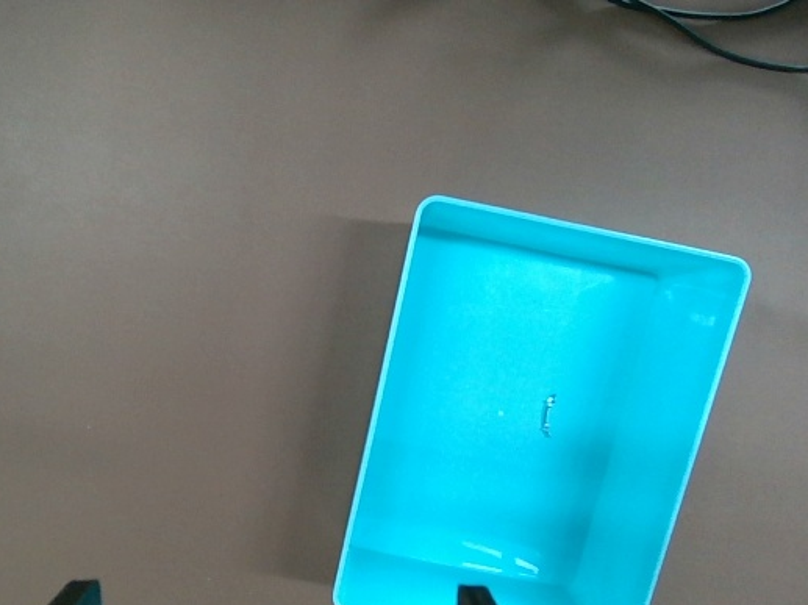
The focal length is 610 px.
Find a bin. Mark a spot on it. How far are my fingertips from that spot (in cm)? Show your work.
Where the fingertips would meet: pixel (284, 597), depth ≈ 16.4 cm
Bin: pixel (508, 471), depth ≈ 55.4 cm
Forward = object depth − fingertip depth = 55.4 − 16.4 = 39.0 cm
Right of the fingertips ≈ 18.0 cm
Down from the fingertips ≈ 2.6 cm
Distance = √(forward² + right² + down²) = √(39.0² + 18.0² + 2.6²) = 43.0 cm
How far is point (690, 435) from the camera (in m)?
0.457
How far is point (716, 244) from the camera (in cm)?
52.0
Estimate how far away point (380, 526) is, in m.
0.565
